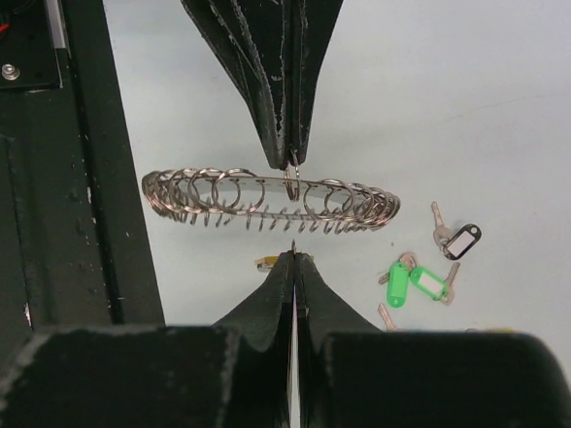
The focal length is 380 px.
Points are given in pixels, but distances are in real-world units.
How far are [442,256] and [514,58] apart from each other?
325 millimetres

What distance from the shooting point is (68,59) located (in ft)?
1.226

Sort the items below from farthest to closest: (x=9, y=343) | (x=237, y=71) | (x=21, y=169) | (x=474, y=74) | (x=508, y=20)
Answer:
(x=508, y=20) > (x=474, y=74) > (x=21, y=169) > (x=9, y=343) > (x=237, y=71)

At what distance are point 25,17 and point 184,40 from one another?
0.474 ft

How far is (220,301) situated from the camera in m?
0.362

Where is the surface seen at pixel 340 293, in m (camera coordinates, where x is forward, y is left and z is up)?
(0.391, -0.057, -0.083)

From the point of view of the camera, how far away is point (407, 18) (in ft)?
1.628

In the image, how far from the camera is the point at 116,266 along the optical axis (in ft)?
1.153

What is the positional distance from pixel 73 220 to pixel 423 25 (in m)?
0.483

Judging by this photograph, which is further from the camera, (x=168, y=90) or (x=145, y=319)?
(x=168, y=90)

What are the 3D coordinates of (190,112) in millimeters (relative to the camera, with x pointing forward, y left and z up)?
(394, 97, 105)

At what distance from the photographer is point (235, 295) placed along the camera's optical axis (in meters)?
0.366

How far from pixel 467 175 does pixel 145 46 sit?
0.400 metres

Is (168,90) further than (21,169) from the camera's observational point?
Yes

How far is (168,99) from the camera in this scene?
0.391 m

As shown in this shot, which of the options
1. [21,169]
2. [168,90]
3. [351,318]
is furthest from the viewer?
[168,90]

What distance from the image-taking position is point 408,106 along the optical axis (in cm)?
46.5

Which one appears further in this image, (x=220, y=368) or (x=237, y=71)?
(x=237, y=71)

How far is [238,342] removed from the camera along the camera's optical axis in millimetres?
39

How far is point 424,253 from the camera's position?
42.6 centimetres

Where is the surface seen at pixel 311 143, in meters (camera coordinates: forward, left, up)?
(0.422, -0.029, 0.079)

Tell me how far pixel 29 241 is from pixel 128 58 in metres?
0.200

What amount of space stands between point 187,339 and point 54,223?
14.29 inches
